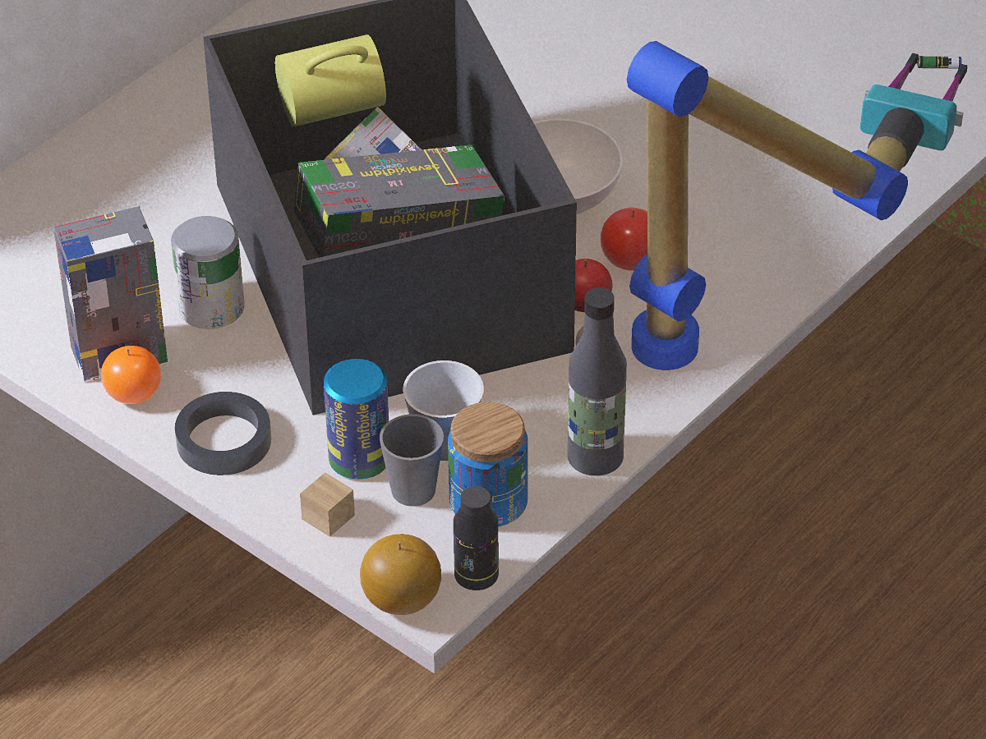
- Pick the nearer of the bottle at (596, 391) and point (976, 190).
- The bottle at (596, 391) is in front.
- how about the jar at (490, 457), is it farther than 7 metres from the camera
Return a boolean.
- False
- Using depth, how far is the can at (208, 272) from the jar at (490, 457)?
- 0.43 metres or so.
- Between point (200, 416) and point (925, 574), what's closest to the camera?
- Looks like point (200, 416).
- Looking at this photo, would you say the can at (208, 272) is nearer to the camera than point (320, 680)? Return a boolean.
- True
- How far does point (567, 346) lie from the point of view of this shot?
- About 3.30 metres from the camera.
- Estimate the true distance between point (567, 346) and the bottle at (596, 391).
- Best guess: 0.22 metres.
- What's the depth of point (432, 714) in this frame?
- 3.94 metres from the camera.
